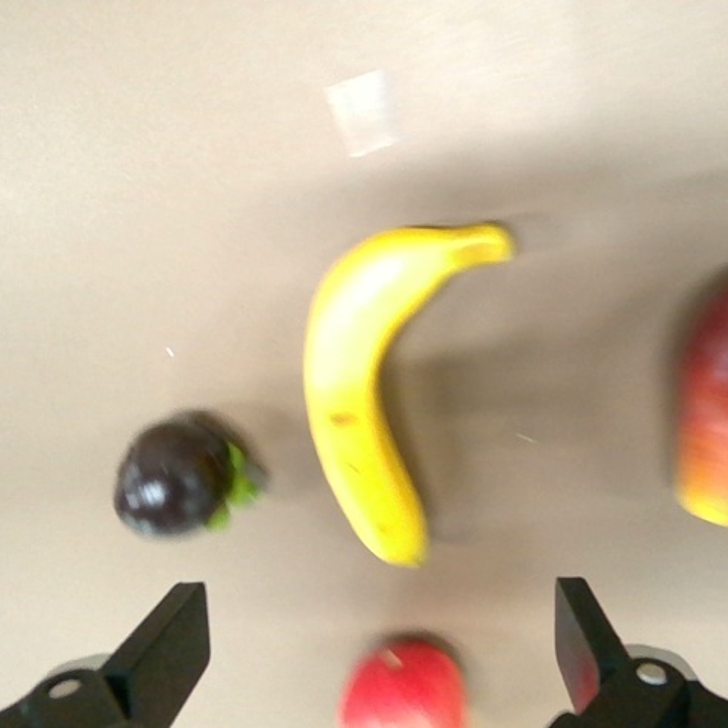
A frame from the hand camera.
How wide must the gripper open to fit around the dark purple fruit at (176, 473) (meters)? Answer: 0.054 m
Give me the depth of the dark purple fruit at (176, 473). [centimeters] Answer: 29.0 cm
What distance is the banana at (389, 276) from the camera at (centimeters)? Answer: 24.7 cm
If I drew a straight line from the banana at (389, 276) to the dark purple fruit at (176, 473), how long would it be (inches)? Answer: 5.8 in
